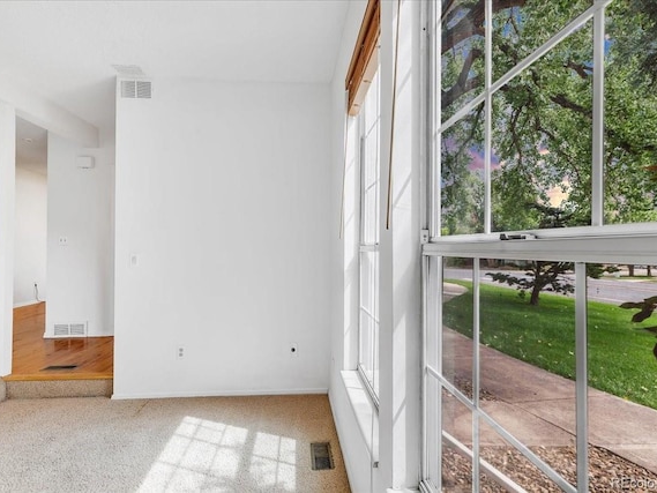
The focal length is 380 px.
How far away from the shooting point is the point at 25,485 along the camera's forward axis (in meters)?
1.93

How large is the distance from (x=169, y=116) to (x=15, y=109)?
1.23 meters

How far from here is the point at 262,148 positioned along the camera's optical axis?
10.5ft

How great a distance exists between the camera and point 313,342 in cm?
321

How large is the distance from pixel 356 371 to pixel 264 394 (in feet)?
3.69

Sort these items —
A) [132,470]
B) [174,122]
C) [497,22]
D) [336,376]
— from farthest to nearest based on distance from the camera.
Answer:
[174,122] → [336,376] → [132,470] → [497,22]

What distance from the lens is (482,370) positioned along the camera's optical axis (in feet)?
2.86

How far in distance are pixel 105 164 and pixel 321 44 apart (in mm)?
3047

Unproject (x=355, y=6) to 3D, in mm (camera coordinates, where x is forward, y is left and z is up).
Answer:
(2021, -141, 1289)

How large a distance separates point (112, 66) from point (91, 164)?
1.78 meters

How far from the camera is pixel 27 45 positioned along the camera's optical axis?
2.48m

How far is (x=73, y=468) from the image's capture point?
6.83 feet

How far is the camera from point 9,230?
9.85 feet

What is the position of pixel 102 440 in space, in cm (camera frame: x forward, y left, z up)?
(236, 145, -124)

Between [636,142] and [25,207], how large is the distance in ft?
24.1

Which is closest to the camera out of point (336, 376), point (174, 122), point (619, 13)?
point (619, 13)

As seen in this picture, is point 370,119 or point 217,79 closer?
point 370,119

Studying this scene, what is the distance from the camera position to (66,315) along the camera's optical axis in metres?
4.12

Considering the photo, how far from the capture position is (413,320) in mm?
1169

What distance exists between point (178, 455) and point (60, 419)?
43.1 inches

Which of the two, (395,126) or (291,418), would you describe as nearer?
(395,126)

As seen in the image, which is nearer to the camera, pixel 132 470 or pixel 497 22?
pixel 497 22

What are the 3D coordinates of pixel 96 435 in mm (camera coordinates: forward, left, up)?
(2420, 1524, -1242)
